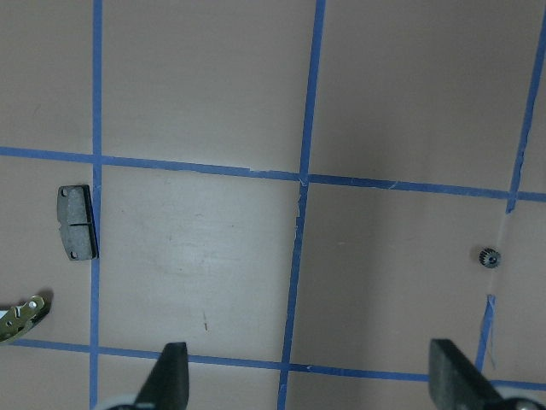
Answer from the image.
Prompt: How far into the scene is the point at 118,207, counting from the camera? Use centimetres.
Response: 46.7 cm

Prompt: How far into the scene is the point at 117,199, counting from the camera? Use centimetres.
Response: 46.5 cm

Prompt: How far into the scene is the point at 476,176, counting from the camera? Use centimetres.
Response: 45.4 cm

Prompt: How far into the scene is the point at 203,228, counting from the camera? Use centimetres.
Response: 47.0 cm

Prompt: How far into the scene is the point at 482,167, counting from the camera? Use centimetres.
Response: 45.3 cm

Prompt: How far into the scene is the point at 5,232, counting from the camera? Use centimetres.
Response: 47.3 cm

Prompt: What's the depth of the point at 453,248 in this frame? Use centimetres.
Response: 46.9 cm

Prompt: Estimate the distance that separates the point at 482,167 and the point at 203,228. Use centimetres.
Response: 33.1 cm

